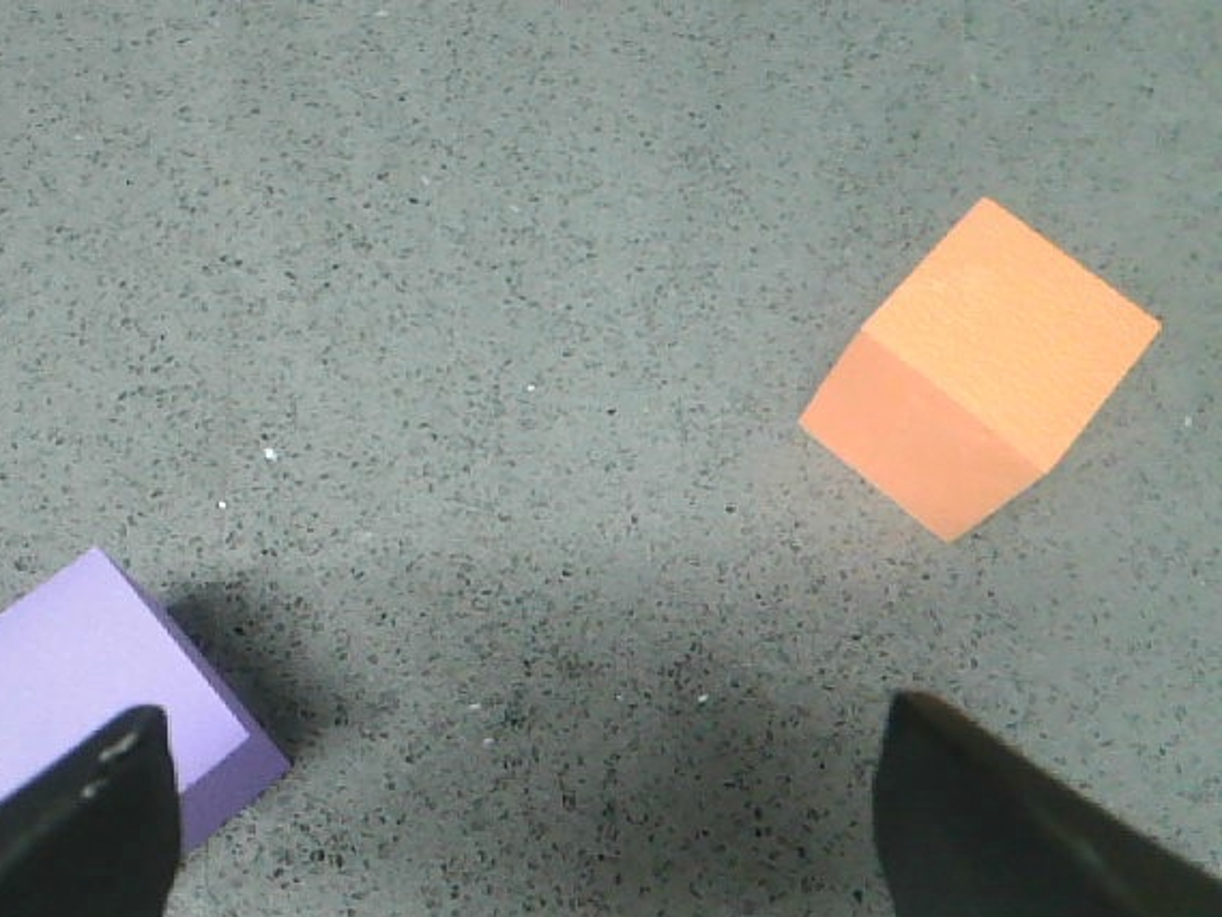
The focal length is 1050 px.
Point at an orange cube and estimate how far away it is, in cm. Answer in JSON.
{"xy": [971, 381], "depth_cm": 27.9}
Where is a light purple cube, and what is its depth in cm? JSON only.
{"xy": [84, 649], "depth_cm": 24.2}
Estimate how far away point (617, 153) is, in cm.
37.2
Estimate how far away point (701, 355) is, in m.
0.35
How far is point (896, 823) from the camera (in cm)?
11.2
